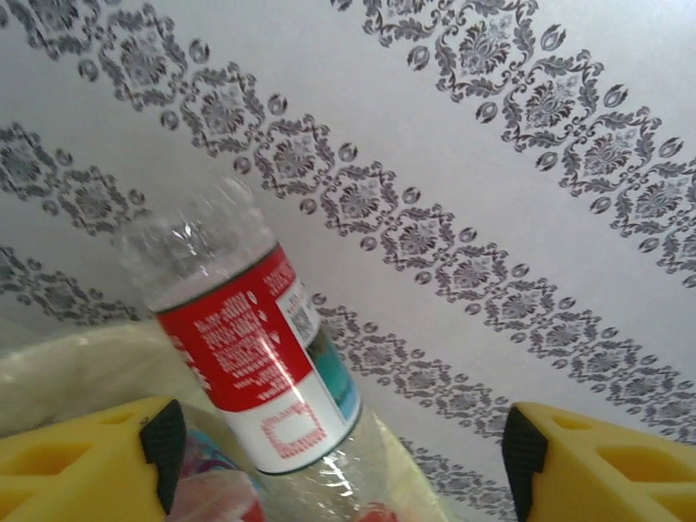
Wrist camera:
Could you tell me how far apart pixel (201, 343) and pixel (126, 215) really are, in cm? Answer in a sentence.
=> The real-world distance between pixel (201, 343) and pixel (126, 215) is approximately 24 cm.
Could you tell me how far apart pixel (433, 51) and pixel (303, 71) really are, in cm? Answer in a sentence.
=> The real-world distance between pixel (433, 51) and pixel (303, 71) is approximately 8 cm.
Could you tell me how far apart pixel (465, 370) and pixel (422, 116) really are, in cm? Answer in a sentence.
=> The real-world distance between pixel (465, 370) and pixel (422, 116) is approximately 27 cm.
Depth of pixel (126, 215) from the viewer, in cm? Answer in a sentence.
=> Measured from the camera, pixel (126, 215) is 36 cm away.
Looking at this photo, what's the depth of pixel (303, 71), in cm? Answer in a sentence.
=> Pixel (303, 71) is at a depth of 28 cm.
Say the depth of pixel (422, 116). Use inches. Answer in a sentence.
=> Pixel (422, 116) appears at a camera distance of 12 in.
